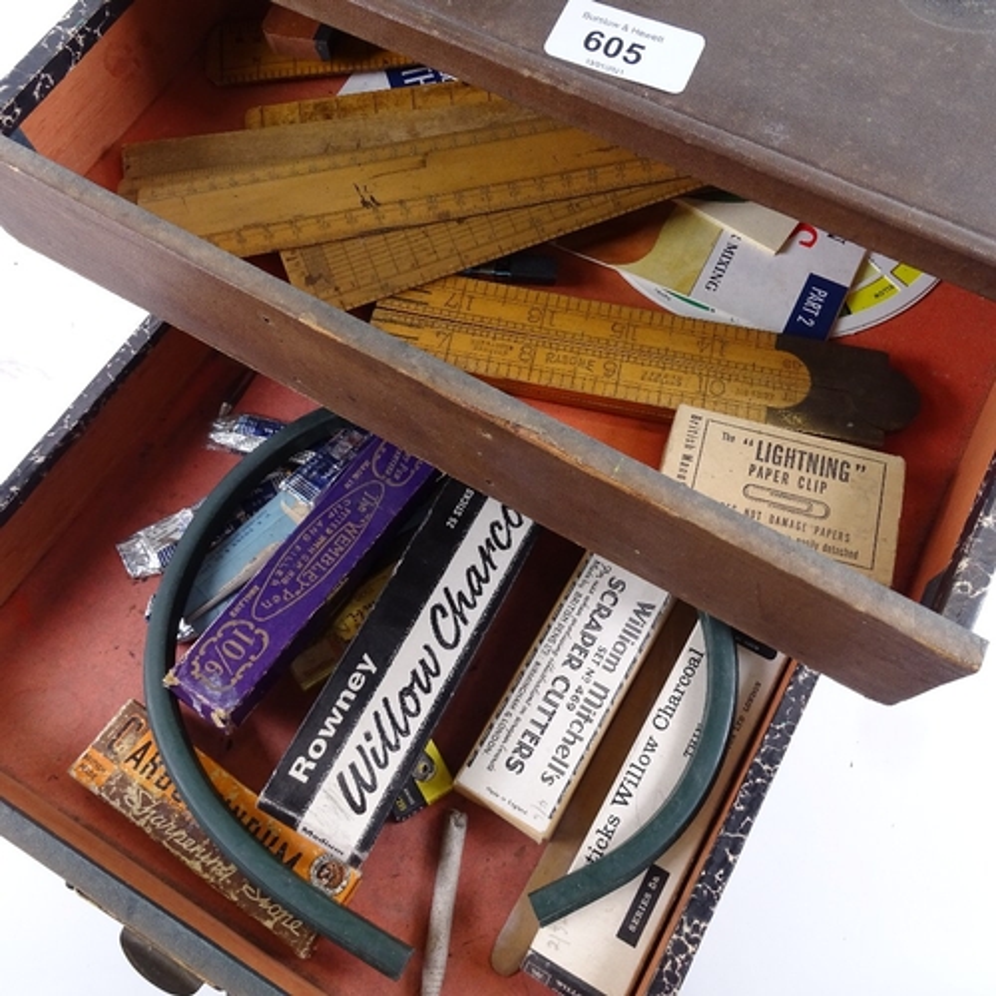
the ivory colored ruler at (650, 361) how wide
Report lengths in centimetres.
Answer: about 3.2 cm
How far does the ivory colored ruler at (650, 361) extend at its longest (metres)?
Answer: about 0.173 m
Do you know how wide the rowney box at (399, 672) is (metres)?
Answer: about 0.036 m
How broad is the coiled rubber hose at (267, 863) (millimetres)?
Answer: about 172 mm
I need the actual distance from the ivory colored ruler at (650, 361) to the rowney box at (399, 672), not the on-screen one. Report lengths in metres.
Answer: about 0.128 m
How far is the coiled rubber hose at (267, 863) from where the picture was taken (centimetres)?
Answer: about 51.2 cm
